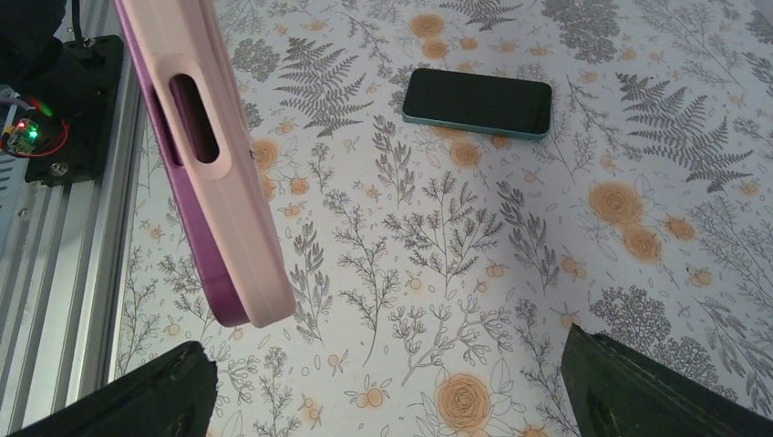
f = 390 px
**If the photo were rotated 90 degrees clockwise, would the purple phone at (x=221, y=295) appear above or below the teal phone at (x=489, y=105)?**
Above

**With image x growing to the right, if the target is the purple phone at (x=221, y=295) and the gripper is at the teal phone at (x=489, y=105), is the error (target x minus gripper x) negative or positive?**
Negative

